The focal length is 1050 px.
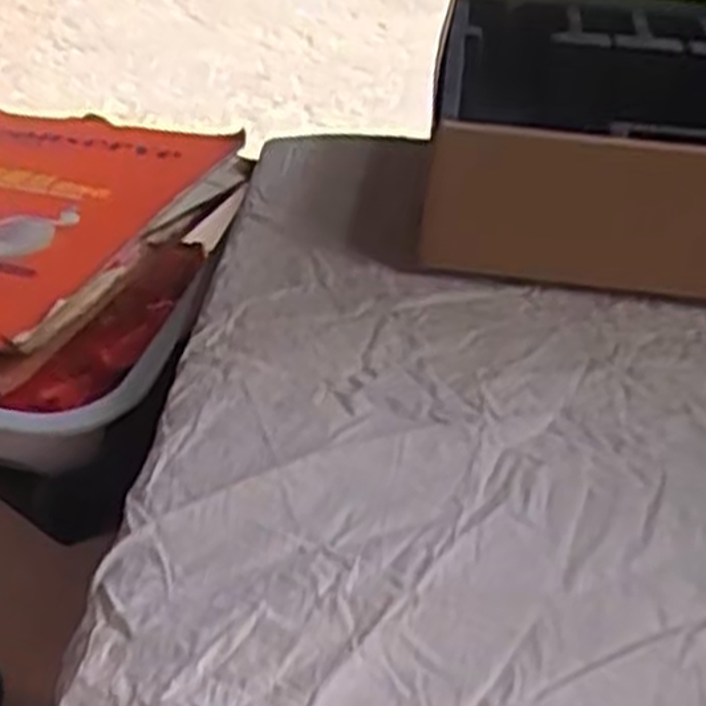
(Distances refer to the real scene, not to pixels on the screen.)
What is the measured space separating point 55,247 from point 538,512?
0.385 m

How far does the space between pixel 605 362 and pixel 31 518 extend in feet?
1.199

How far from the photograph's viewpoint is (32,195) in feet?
2.428

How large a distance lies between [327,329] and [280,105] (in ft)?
5.593

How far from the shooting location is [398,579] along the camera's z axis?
427 millimetres

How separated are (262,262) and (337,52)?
1791 millimetres

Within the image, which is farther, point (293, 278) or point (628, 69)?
point (628, 69)

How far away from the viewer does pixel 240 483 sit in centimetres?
47.0

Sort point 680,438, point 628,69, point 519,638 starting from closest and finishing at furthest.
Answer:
point 519,638
point 680,438
point 628,69

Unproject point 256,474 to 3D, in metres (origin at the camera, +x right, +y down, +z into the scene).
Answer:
(-0.044, 0.056, 0.479)

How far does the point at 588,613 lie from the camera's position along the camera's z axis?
0.427 m

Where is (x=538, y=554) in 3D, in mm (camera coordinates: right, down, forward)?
(79, 86, 453)

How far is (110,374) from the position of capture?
724 millimetres

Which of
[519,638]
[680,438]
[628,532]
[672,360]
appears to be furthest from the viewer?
[672,360]

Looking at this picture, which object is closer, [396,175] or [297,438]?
[297,438]

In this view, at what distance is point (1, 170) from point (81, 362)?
0.157 m

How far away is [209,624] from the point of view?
1.337ft

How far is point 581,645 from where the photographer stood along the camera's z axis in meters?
0.413

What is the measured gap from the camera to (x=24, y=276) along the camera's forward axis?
0.651 meters

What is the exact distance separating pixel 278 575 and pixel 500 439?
0.140 m

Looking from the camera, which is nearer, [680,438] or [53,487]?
[680,438]

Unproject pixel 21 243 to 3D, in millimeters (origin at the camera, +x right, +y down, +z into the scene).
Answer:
(-218, -72, 684)

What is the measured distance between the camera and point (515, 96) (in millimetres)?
882
